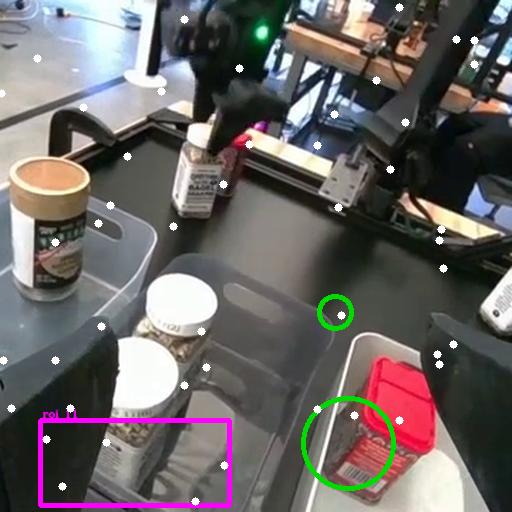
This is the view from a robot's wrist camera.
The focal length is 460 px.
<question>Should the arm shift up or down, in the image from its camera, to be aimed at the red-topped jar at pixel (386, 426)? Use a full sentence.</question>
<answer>To face the red-topped jar at pixel (386, 426) head-on, the arm should shift in its camera frame down.</answer>
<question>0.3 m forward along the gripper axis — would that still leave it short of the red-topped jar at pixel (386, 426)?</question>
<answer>Nope</answer>
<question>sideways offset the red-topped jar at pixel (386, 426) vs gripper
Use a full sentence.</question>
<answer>The lateral move that lines the hand up with the red-topped jar at pixel (386, 426) is 0.094 m to the right.</answer>
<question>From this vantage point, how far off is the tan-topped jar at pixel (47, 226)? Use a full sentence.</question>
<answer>The distance from the camera to the tan-topped jar at pixel (47, 226) comes out to 0.363 m.</answer>
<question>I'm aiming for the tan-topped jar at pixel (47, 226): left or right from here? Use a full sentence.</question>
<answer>Relative to the end effector, the tan-topped jar at pixel (47, 226) falls on the left.</answer>
